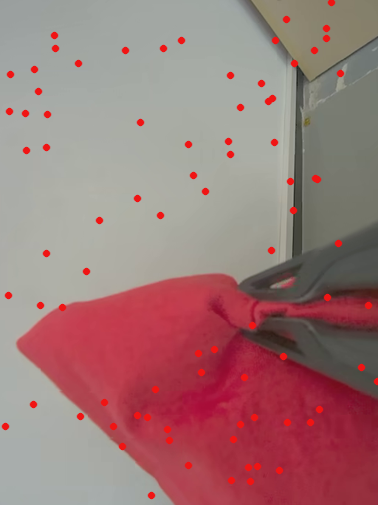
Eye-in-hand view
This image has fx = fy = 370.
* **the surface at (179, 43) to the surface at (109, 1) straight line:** 4 inches
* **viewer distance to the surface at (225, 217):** 22 inches
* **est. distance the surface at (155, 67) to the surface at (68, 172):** 9 inches
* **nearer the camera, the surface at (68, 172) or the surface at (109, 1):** the surface at (68, 172)
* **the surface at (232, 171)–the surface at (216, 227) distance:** 4 inches
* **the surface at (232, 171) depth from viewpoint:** 23 inches
